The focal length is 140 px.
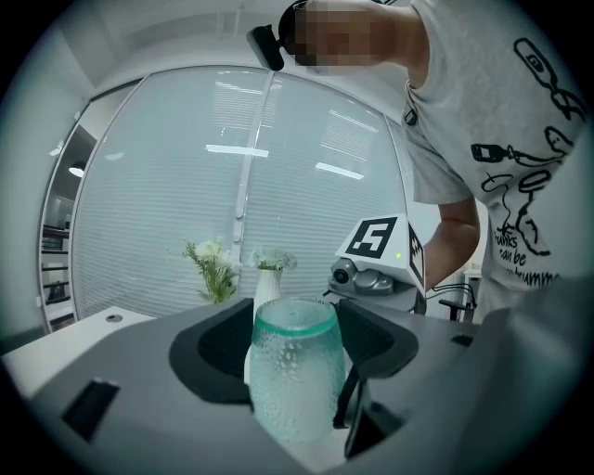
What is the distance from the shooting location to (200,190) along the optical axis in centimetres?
50.6

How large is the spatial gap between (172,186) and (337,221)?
0.783m

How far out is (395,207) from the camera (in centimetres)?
84.5

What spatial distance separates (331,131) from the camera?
755 millimetres

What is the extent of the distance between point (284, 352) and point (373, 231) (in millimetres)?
146

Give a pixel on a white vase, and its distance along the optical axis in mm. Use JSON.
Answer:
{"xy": [266, 285], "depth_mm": 360}

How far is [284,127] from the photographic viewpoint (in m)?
0.658

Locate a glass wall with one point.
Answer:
(187,205)

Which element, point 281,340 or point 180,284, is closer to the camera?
point 281,340

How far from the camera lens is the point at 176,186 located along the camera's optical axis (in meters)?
0.476

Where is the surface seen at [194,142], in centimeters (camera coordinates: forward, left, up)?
(50.9, 48.6, 44.2)

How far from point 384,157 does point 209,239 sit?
1.246 meters

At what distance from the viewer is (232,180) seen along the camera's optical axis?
0.552m

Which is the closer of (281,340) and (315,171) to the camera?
(281,340)

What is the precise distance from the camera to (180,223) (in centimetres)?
47.1

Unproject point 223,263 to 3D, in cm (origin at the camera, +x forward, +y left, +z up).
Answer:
(35.2, 19.9, -7.7)

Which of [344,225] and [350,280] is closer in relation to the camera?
[350,280]

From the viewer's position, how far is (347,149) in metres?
0.772

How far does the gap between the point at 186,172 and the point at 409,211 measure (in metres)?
1.395
